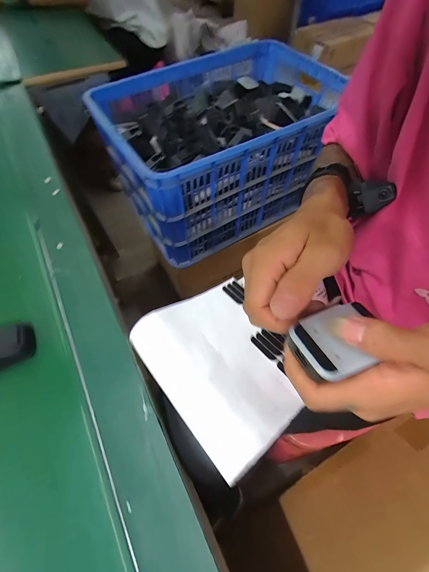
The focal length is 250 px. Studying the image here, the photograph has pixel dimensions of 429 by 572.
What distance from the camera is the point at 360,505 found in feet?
1.412

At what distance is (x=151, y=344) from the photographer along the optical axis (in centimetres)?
26.9

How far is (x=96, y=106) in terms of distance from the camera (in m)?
0.630

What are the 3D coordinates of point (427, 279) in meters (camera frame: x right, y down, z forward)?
(0.240, -0.008, 0.282)

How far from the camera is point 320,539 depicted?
41.1 cm

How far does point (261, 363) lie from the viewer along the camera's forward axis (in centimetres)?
26.7

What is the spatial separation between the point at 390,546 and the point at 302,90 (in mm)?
987

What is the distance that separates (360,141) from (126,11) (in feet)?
4.362

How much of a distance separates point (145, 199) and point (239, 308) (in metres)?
0.456

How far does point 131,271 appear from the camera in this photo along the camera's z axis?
3.785 feet

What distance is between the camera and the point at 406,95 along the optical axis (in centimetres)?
22.9

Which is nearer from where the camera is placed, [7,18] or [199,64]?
[199,64]

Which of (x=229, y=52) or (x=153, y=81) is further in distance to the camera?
(x=229, y=52)

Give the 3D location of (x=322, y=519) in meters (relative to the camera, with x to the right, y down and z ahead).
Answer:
(0.186, 0.400, 0.430)

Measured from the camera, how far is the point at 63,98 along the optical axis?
0.679m

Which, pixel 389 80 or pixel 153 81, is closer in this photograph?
pixel 389 80

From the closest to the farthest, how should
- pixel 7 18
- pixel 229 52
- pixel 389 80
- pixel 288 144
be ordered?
pixel 389 80
pixel 288 144
pixel 229 52
pixel 7 18

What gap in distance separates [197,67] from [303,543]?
3.477 ft

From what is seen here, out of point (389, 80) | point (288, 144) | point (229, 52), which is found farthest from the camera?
point (229, 52)

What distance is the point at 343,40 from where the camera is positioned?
169.3 centimetres

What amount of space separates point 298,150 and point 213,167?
25.6 centimetres

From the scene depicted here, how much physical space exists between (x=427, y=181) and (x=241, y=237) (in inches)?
20.77

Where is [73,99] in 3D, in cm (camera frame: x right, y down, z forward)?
(-39.0, -51.6, 69.3)
